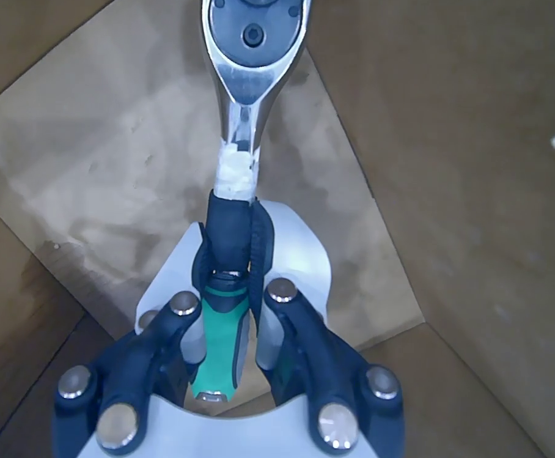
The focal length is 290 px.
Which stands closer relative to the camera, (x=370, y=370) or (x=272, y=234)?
(x=370, y=370)

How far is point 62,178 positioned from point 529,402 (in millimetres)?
285

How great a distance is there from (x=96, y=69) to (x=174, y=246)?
0.409 ft

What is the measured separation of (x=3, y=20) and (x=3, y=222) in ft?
0.445

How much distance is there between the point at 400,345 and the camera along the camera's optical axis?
0.237m

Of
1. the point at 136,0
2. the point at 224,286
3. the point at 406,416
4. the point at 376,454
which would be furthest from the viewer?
the point at 406,416

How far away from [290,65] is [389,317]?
0.207m

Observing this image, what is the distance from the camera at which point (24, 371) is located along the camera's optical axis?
14.5cm

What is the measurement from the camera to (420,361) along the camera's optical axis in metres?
0.219

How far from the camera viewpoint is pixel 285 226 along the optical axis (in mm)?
109

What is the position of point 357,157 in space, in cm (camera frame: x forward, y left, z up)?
(19.1, -5.0, 4.3)

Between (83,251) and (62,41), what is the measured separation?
0.139m

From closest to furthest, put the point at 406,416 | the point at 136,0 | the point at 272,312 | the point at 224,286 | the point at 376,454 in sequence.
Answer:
the point at 376,454, the point at 272,312, the point at 224,286, the point at 136,0, the point at 406,416

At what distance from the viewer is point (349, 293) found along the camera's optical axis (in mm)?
231

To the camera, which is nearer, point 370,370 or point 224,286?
point 370,370

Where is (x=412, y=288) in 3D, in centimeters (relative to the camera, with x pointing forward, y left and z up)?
(23.1, -9.9, -4.6)

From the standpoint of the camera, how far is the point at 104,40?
0.511ft

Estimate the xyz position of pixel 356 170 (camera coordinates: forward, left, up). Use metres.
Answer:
(0.198, -0.051, 0.036)

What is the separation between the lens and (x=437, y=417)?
183 millimetres

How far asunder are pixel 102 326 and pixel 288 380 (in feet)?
0.639

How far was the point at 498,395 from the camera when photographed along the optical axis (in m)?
0.173

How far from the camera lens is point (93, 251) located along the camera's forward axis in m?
0.201

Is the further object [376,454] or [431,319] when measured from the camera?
[431,319]
